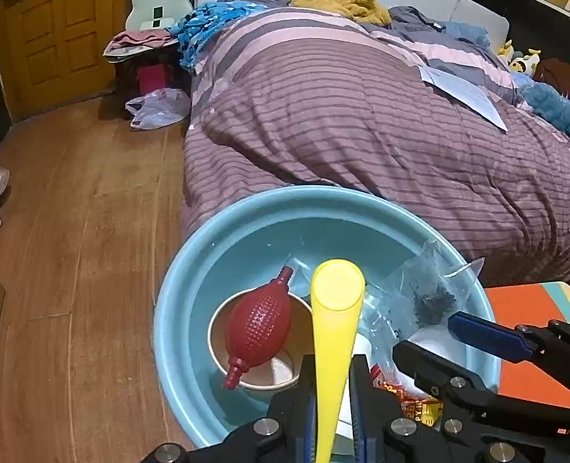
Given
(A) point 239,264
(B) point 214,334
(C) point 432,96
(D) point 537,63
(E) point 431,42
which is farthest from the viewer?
(D) point 537,63

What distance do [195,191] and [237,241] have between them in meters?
0.255

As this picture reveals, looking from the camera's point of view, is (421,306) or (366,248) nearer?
(421,306)

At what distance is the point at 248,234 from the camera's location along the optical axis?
11.08 inches

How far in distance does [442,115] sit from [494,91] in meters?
0.680

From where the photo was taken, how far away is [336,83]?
502mm

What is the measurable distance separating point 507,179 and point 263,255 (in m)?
0.561

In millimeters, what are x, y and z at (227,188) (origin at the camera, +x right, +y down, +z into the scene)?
(-85, -64, 465)

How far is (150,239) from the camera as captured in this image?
101.2 centimetres

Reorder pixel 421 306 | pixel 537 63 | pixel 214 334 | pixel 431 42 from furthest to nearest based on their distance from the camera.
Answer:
pixel 537 63
pixel 431 42
pixel 421 306
pixel 214 334

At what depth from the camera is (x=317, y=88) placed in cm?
49.8

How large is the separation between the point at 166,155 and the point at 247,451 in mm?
1409

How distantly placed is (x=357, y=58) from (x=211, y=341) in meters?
0.574

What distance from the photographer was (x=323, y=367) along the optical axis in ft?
0.303

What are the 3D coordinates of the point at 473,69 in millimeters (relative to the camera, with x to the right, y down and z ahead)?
(632, -614, 889)

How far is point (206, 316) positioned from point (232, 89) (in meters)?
0.466

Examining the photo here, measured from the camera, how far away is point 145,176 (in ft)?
4.014

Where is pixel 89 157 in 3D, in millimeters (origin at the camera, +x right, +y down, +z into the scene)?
(-941, -387, 1303)

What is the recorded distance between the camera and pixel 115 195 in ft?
3.751

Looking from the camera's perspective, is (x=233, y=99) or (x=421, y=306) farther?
(x=233, y=99)

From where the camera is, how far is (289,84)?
1.677 ft

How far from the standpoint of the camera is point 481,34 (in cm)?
129.0

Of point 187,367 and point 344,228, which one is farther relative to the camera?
point 344,228
